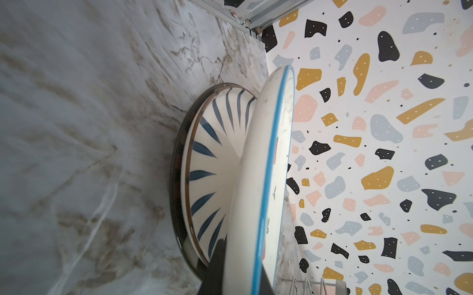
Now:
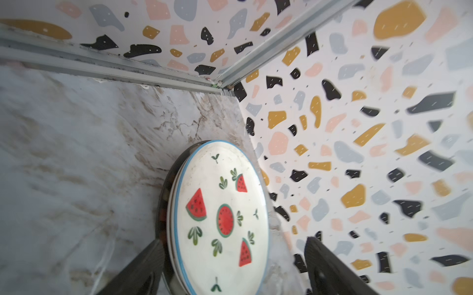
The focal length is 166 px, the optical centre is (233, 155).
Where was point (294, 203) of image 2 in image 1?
[307, 177]
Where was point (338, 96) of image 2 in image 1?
[395, 57]
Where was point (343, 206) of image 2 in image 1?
[361, 187]
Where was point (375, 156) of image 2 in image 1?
[418, 137]
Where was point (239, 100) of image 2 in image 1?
[267, 50]
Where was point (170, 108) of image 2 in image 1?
[192, 32]
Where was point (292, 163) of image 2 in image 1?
[316, 133]
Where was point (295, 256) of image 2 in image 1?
[297, 228]
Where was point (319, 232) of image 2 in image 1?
[328, 209]
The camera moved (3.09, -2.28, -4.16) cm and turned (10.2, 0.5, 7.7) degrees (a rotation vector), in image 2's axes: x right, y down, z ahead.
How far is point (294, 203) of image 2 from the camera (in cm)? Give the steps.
Same point in image 1: (307, 177)
Lens distortion: small
With the camera's turn undone = (307, 177) rotated by (-10.2, -0.5, -7.7) degrees = (312, 197)
Parallax in x = 312 - 294 = 18 px
Pixels from centre = 312 - 233 = 79 px
Depth = (focal length * move right - pixels from centre * move ahead) / parallax = (166 * 3.09 - 79 * (-4.16)) / 18 = (512.94 - (-328.64)) / 18 = 841.58 / 18 = 46.8 cm
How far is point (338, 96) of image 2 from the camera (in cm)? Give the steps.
Same point in image 1: (395, 57)
Lens distortion: small, but non-square pixels can throw off triangulation
Estimated depth ≈ 35.7 cm
